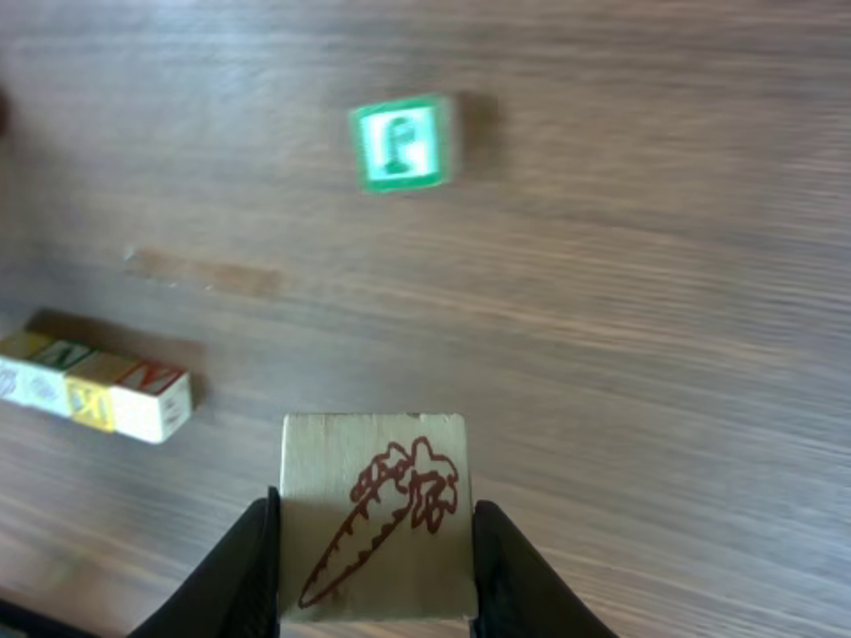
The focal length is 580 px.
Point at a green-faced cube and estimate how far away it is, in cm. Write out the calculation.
Pixel: (403, 140)
Edges: (355, 150), (446, 138)
Size in pixels = sqrt((446 - 355)^2 + (150 - 138)^2) = 92 px
Actual size ≈ 3.3 cm
Depth = focal length * actual size / size in pixels = 580 * 3.3 / 92 = 20.8 cm
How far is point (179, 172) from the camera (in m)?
0.27
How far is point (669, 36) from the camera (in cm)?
18.9
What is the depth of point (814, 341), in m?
0.21
